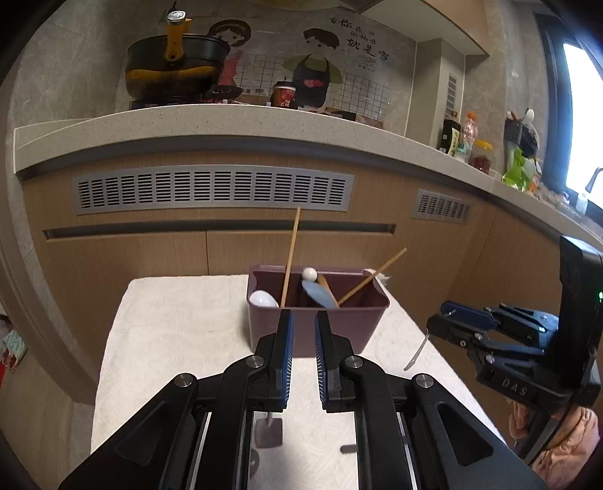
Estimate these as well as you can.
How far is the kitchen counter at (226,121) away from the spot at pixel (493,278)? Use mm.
Approximately 890 millimeters
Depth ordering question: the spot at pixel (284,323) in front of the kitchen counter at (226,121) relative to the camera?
Yes
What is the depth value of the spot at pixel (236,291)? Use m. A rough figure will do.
Approximately 0.43 meters
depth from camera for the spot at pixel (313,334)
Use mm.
Approximately 297 millimeters
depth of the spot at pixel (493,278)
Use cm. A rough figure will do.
Approximately 61 centimeters
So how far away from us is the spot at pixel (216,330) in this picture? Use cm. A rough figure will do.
Approximately 34 centimeters
